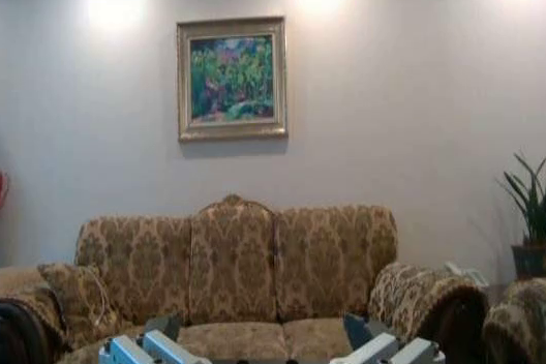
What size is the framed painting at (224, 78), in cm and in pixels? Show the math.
Physical size ≈ 76.0 cm
Edges: (177, 80), (284, 77)
Size in pixels = √((284 - 177)² + (80 - 77)²) = 107 px
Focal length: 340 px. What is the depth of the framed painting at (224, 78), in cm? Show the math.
Depth = focal length × physical size / size in pixels = 340 × 76.0 / 107 = 241.5 cm
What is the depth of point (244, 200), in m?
2.38
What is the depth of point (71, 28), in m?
2.49
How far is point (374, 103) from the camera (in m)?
2.35
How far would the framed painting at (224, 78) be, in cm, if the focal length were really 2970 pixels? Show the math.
Depth = focal length × physical size / size in pixels = 2970 × 76.0 / 107 = 2109.5 cm
